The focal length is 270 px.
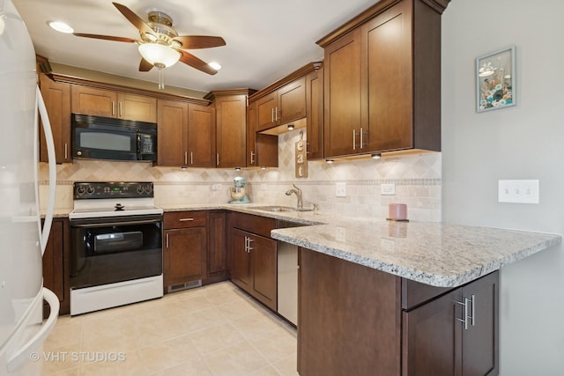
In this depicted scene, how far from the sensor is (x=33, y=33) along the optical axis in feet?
7.26

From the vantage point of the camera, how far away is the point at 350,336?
3.79 feet

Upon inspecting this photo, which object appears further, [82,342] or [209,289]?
[209,289]

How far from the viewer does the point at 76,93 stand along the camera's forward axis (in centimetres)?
267

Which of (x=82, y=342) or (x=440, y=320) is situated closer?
(x=440, y=320)

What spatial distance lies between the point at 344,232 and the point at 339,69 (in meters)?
1.29

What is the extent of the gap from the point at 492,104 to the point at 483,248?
2.97ft

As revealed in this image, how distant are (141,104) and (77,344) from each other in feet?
7.63

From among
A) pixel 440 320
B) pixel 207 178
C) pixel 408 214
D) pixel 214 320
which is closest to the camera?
pixel 440 320

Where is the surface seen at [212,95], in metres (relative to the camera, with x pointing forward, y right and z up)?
(3.38, -0.87, 1.16)

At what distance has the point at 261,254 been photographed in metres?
2.49

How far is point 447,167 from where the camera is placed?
1714mm

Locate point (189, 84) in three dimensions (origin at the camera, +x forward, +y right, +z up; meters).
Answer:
(3.35, -1.15, 1.30)

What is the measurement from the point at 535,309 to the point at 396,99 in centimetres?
132

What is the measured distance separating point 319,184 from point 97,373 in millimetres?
2199

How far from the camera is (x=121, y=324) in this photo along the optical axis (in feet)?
7.33

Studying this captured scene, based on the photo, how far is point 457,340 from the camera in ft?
3.64

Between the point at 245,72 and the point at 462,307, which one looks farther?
the point at 245,72

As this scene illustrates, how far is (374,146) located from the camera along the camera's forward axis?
178cm

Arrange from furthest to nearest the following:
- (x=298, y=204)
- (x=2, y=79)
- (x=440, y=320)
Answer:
(x=298, y=204)
(x=440, y=320)
(x=2, y=79)

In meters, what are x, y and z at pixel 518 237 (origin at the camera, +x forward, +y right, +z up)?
(1.26, 1.11, -0.23)

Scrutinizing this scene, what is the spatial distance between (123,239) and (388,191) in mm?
2410

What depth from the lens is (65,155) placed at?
2.62 meters
